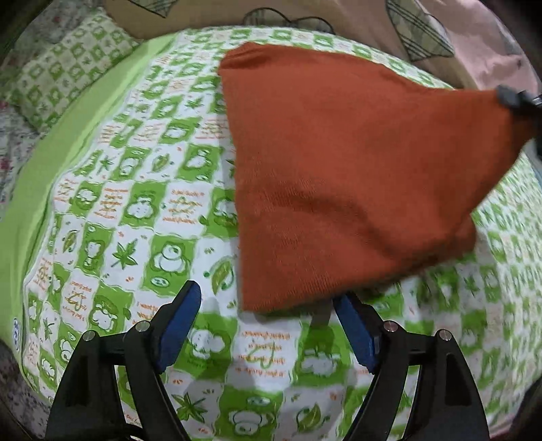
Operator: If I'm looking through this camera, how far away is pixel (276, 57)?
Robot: Approx. 22.8 centimeters.
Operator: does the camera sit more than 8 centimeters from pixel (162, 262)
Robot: Yep.
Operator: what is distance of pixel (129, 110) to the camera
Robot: Approx. 23.3 centimeters.
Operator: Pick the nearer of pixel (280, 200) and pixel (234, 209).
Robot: Pixel (280, 200).
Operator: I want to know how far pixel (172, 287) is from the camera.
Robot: Approx. 13.9 centimeters.
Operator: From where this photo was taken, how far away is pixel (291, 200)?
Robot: Approx. 12.4 centimeters.
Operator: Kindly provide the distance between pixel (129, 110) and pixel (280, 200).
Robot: Approx. 29.5 centimeters.
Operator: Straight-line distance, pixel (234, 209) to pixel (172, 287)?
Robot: Approx. 8.0 centimeters.
